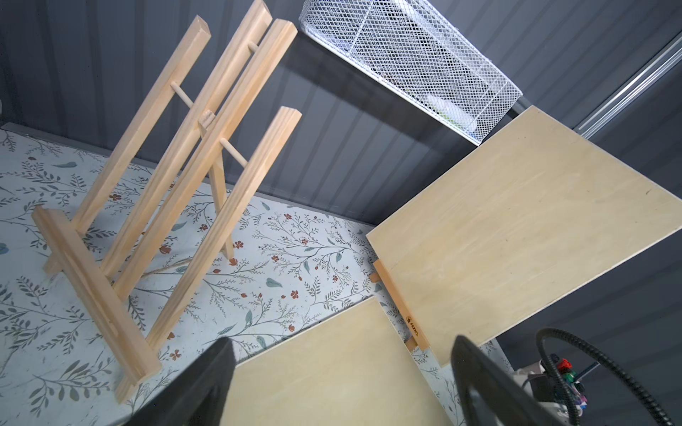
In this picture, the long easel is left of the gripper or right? left
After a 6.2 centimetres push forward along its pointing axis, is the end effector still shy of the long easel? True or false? True
